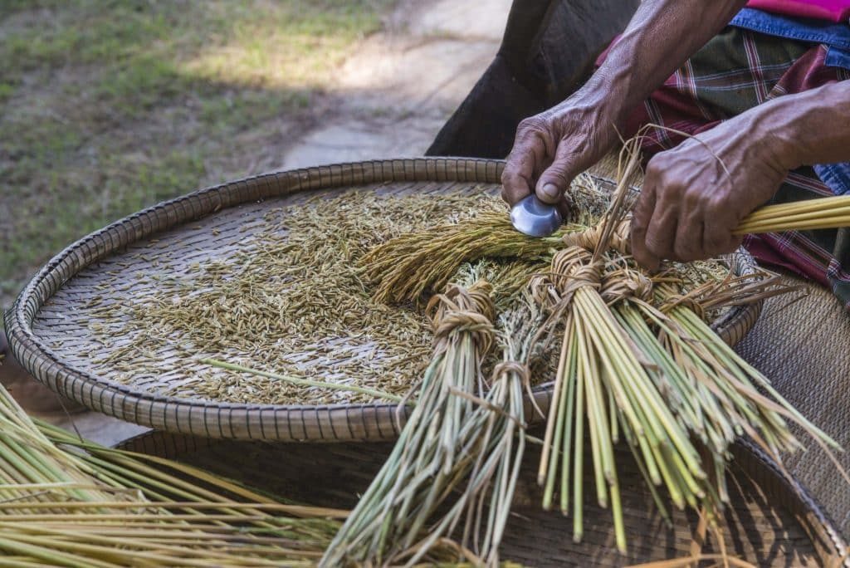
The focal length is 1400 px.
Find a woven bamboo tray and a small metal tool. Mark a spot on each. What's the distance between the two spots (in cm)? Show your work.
Woven bamboo tray: at (204, 240), depth: about 153.9 cm
Small metal tool: at (535, 217), depth: about 141.0 cm
Gap in the image plane: about 35.4 cm
Depth gap = 153.9 - 141.0 = 12.9 cm
Distance = sqrt(gap in the image plane^2 + depth gap^2) = sqrt(35.4^2 + 12.9^2) = 37.7 cm
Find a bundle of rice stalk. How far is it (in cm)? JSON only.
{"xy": [647, 379], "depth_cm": 115.3}
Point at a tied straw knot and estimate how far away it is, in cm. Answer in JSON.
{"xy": [464, 314], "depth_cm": 125.6}
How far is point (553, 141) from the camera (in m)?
1.465
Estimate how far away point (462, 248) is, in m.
1.408
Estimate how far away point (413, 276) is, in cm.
139.5
